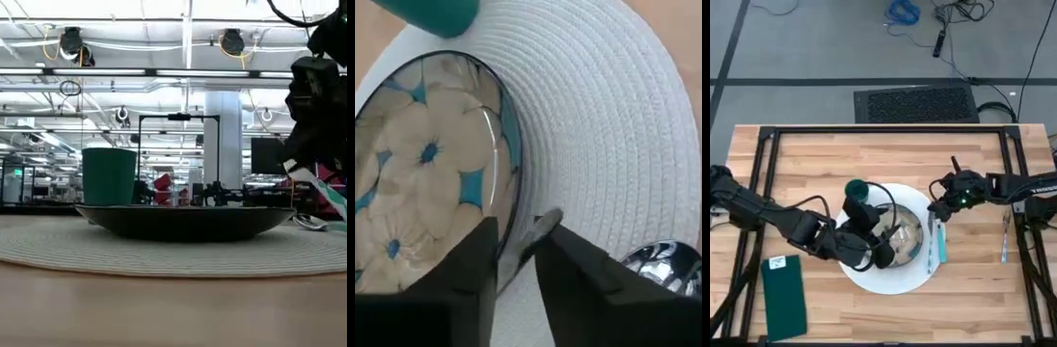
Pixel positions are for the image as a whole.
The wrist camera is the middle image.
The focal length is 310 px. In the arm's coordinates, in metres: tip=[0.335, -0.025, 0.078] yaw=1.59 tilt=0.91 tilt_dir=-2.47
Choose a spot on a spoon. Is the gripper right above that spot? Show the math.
Spoon: at (671, 268)
Where the gripper would land: (592, 245)
Gap right in the image: about 0.038 m
Gap up in the image: about -0.014 m
Image right, in the arm's axes = (cos(yaw), sin(yaw)) = (cos(1.59), sin(1.59)) = (-0.019, 1.000)
Image up, in the arm's axes = (-sin(yaw), cos(yaw)) = (-1.000, -0.019)
Move = gap right * image right + gap up * image up = 0.038 * (-0.019, 1.000) + (-0.014) * (-1.000, -0.019) = (0.013, 0.038) m
New position = tip + move = (0.335, -0.025) + (0.013, 0.038) = (0.348, 0.013) m
Distance to move = sqrt(0.013^2 + 0.038^2) = 0.040 m
Lined up (within 0.02 m)? 0.040 >= 0.02, so no
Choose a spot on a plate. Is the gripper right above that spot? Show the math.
Plate: at (419, 173)
Where the gripper would land: (592, 245)
Gap right in the image: about -0.129 m
Gap up in the image: about 0.063 m
Image right, in the arm's axes = (cos(yaw), sin(yaw)) = (cos(1.59), sin(1.59)) = (-0.019, 1.000)
Image up, in the arm's axes = (-sin(yaw), cos(yaw)) = (-1.000, -0.019)
Move = gap right * image right + gap up * image up = -0.129 * (-0.019, 1.000) + 0.063 * (-1.000, -0.019) = (-0.061, -0.130) m
New position = tip + move = (0.335, -0.025) + (-0.061, -0.130) = (0.274, -0.155) m
Distance to move = sqrt((-0.061)^2 + (-0.130)^2) = 0.144 m
Lined up (within 0.02 m)? 0.144 >= 0.02, so no
